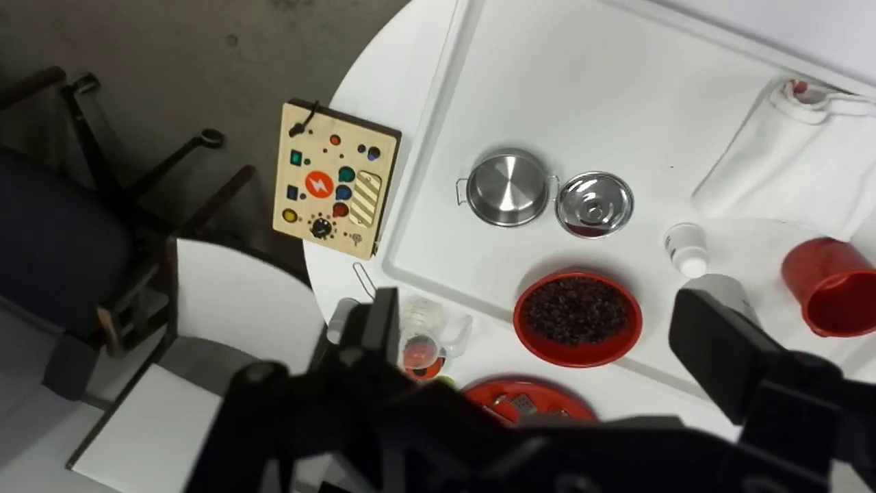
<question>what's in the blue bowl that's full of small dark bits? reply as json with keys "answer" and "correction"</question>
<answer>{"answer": "small dark pieces, maybe beans", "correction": "the bowl is red, not blue"}</answer>
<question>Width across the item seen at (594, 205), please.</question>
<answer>9.2 centimeters.</answer>
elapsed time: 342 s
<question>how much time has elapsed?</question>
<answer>342 seconds have elapsed.</answer>
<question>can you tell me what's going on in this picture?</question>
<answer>it's a view from above of a white table with a tray holding a small metal pot, a shiny metal dish, a bowl of dark bits, a red cup and a white cloth, with a wooden busy board beside the tray and dark gripper parts along the bottom.</answer>
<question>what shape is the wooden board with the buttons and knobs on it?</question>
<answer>a flat rectangle</answer>
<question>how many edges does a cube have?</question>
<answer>a cube has 12 edges.</answer>
